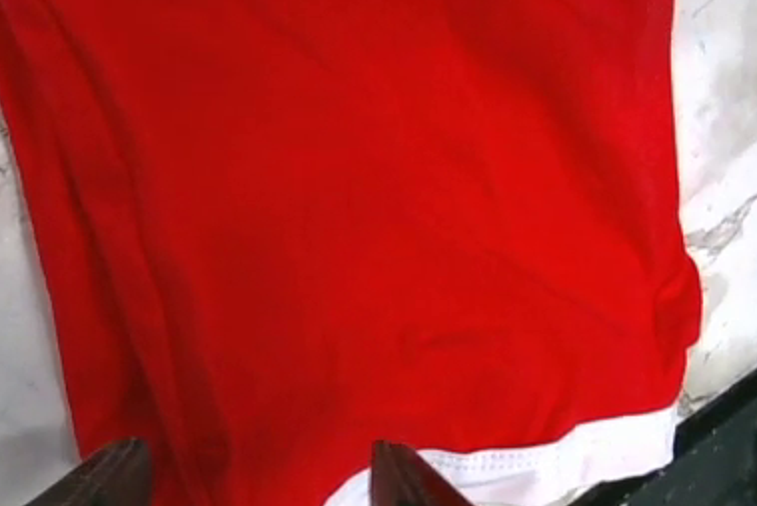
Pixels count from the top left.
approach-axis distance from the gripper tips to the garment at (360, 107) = 74 millimetres.
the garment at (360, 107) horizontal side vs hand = Right.
